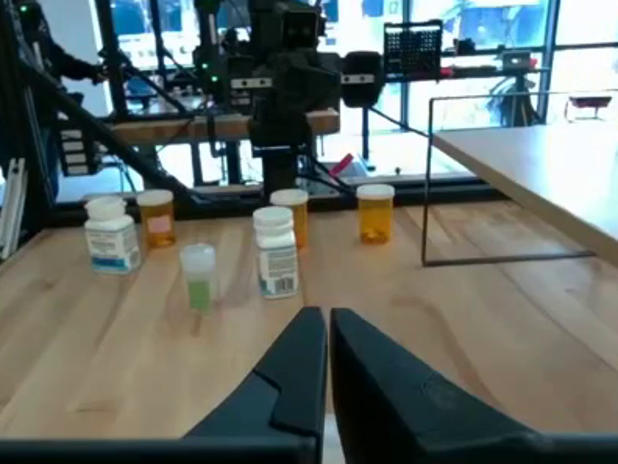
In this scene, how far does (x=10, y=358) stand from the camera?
41.6cm

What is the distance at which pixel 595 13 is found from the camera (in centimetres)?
381.1

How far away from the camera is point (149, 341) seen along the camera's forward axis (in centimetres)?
43.4

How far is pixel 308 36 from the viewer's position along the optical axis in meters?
0.56

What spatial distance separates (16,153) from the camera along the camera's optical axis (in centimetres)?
69.6

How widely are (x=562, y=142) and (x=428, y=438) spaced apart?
452 mm

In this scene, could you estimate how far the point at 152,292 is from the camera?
52.3cm

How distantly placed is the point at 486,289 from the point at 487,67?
12.084 ft

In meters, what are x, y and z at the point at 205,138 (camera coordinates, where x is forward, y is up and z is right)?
(1.784, 0.328, -0.366)

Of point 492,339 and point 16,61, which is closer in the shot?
point 492,339

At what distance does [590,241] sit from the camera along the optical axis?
0.869 ft

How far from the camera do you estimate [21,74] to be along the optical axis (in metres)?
0.68

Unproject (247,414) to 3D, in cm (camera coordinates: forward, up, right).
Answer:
(6.1, -2.3, -0.8)

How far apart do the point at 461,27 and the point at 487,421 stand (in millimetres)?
4193

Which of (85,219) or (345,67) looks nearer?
(345,67)

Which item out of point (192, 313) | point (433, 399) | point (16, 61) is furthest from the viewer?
point (16, 61)

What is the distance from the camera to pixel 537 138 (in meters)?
0.47

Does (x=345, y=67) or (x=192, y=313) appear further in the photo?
(x=345, y=67)

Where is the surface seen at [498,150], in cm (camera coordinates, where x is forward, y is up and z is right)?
(42.7, 6.7, 15.6)

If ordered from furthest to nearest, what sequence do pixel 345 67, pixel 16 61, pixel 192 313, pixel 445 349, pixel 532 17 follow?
pixel 532 17 > pixel 16 61 > pixel 345 67 > pixel 192 313 > pixel 445 349

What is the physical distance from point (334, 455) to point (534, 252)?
15.05 inches

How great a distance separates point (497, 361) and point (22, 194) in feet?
2.08

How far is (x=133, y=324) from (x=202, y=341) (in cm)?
7.8
